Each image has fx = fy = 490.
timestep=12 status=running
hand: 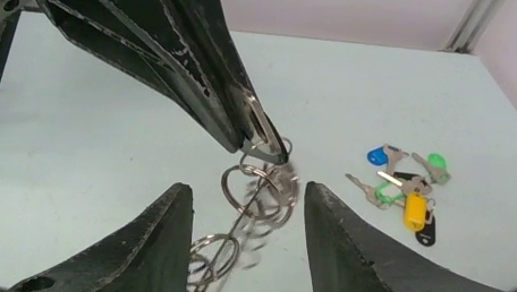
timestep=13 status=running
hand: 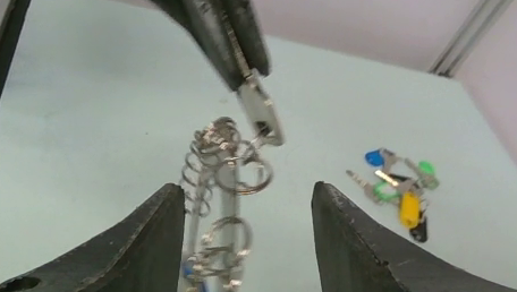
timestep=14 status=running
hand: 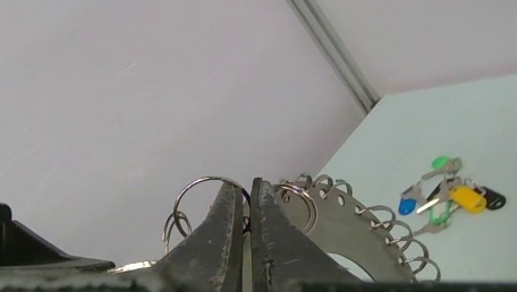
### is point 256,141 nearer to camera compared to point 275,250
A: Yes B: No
B

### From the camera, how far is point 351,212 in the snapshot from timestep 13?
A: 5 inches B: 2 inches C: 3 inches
A

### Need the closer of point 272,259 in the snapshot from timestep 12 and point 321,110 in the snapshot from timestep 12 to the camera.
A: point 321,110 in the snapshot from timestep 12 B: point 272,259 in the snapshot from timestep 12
B

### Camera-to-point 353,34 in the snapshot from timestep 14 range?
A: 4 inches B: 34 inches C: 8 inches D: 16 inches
B

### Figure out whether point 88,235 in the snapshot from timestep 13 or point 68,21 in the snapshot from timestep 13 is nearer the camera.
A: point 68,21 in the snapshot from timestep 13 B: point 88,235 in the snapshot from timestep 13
B

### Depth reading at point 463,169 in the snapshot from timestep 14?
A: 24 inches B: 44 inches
A

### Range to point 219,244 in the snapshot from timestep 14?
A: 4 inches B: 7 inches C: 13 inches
A

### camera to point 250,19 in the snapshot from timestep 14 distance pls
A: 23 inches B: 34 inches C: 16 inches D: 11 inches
B

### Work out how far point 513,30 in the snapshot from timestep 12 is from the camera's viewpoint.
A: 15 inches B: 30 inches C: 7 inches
B

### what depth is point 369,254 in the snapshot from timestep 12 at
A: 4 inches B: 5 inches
A

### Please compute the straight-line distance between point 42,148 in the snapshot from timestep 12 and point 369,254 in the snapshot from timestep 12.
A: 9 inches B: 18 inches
B

